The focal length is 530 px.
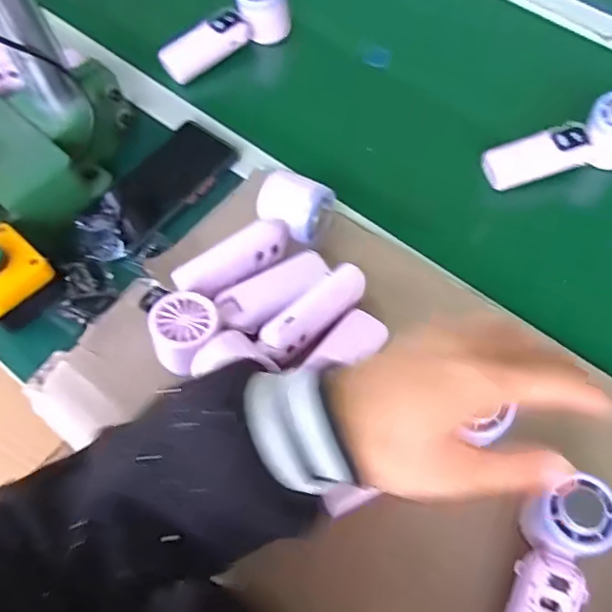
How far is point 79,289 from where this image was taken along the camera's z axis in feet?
1.73

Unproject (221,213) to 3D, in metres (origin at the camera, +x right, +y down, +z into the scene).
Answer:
(-0.084, -0.090, 0.562)

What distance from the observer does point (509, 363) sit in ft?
0.88

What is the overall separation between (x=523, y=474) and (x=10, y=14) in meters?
0.53

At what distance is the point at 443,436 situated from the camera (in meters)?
0.25

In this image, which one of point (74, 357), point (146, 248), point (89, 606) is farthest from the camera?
point (146, 248)

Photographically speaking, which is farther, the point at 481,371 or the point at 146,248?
the point at 146,248

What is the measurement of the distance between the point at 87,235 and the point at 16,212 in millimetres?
62

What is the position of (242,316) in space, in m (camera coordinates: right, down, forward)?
(-0.053, 0.013, 0.462)

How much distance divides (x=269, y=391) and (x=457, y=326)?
10.4cm

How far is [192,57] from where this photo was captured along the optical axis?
2.150ft

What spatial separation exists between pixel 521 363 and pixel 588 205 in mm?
441

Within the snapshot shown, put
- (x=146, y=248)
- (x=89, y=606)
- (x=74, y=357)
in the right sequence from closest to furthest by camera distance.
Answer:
1. (x=89, y=606)
2. (x=74, y=357)
3. (x=146, y=248)

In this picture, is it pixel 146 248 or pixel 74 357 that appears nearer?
pixel 74 357

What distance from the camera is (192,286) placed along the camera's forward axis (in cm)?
46.9

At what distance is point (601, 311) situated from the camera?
2.053ft

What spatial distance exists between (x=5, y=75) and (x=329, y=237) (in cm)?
39.5

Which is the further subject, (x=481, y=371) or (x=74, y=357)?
(x=74, y=357)

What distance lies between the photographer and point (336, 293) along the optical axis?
46.1 cm

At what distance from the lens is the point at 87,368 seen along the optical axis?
0.47m

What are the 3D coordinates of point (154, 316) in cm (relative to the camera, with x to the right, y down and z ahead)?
(-11.9, 1.1, 43.2)

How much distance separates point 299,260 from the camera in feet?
1.61
